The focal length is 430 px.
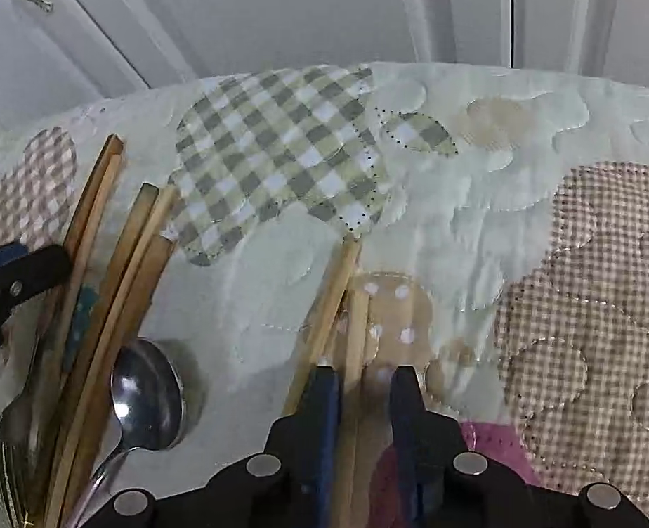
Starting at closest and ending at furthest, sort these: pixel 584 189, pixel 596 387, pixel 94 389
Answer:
pixel 596 387
pixel 584 189
pixel 94 389

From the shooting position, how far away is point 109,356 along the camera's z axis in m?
0.156

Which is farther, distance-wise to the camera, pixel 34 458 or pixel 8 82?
pixel 8 82

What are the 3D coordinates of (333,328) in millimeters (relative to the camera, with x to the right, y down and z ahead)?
(3, 20, 136)

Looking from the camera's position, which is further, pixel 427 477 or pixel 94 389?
pixel 94 389

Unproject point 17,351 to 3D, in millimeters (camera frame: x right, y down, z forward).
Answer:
(-164, 45, 184)

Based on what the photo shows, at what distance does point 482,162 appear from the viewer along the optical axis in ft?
0.459

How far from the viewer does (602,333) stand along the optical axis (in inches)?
4.23

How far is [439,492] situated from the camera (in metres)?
0.073

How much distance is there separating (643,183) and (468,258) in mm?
71

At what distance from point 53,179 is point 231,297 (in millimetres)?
167

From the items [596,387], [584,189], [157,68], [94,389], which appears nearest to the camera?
[596,387]

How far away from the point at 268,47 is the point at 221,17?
0.064 m

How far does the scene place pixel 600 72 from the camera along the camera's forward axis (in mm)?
362

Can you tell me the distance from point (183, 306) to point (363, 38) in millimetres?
358

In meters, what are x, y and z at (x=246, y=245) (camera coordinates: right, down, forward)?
(-0.029, -0.007, 0.158)

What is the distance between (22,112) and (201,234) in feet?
2.138

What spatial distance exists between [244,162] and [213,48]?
34.4cm

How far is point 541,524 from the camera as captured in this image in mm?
57

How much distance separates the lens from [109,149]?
0.677 feet

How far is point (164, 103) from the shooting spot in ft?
0.699

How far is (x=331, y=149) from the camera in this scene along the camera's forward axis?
16.2 centimetres
